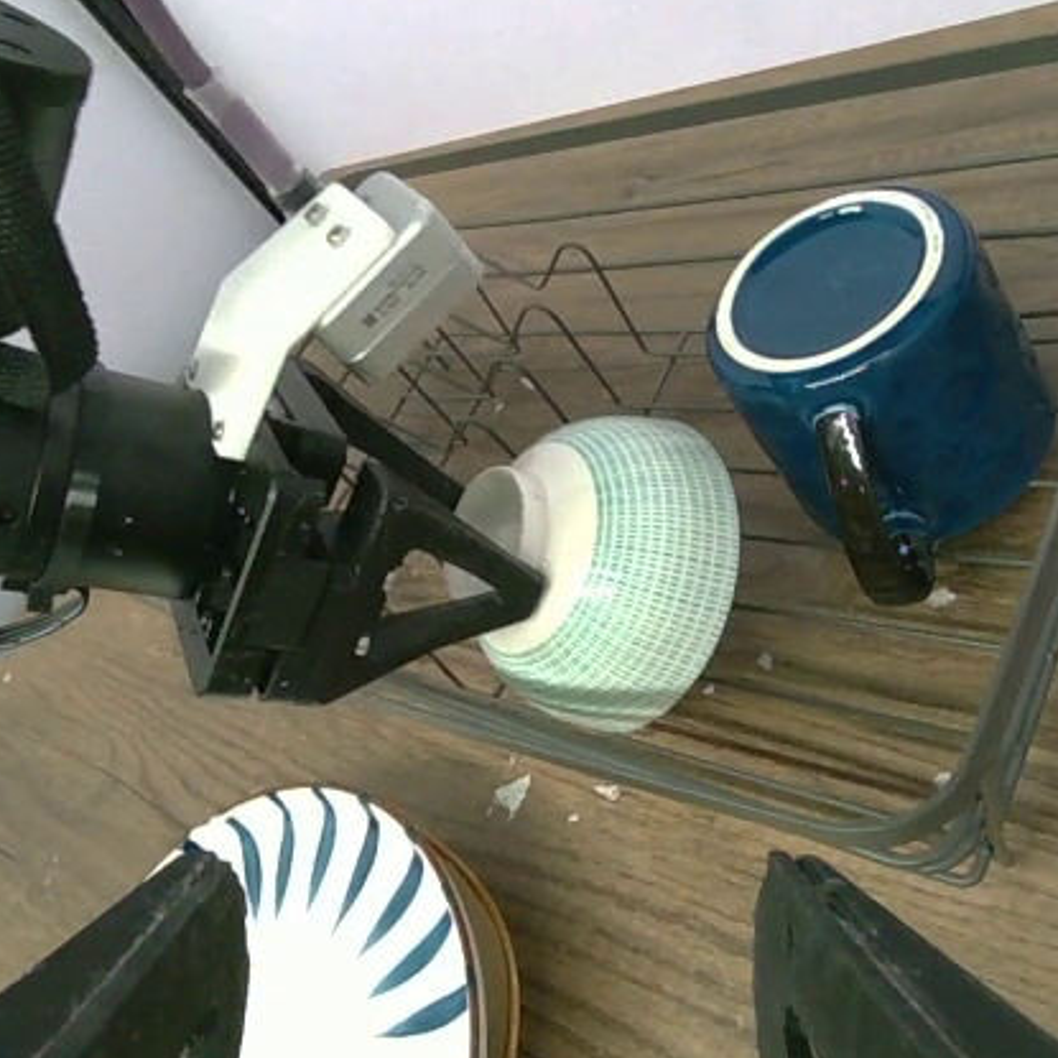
Which side of the mug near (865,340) do I nudge, right or left, so it ends up closer to the middle of the image? Return JSON.
Answer: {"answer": "right"}
Would the mug get closer to the centre if the camera's view shifted left? Return JSON.
Answer: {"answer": "no"}
